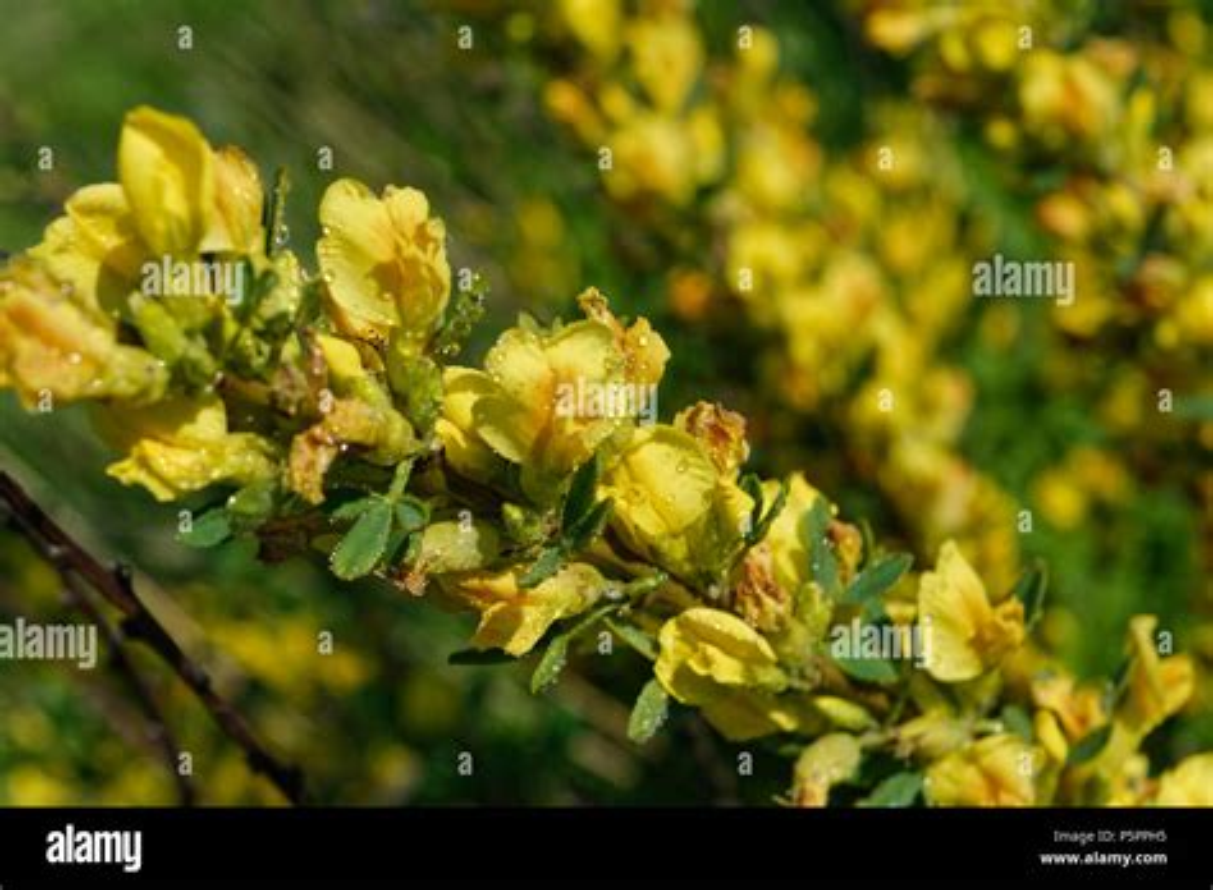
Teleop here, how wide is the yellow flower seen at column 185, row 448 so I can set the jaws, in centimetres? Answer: 1.0 cm
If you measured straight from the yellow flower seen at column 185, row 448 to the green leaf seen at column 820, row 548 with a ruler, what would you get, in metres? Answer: 0.077 m
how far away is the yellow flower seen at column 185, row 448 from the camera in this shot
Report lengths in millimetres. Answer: 261 mm
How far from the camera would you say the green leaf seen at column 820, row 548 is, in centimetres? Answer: 29.7 cm
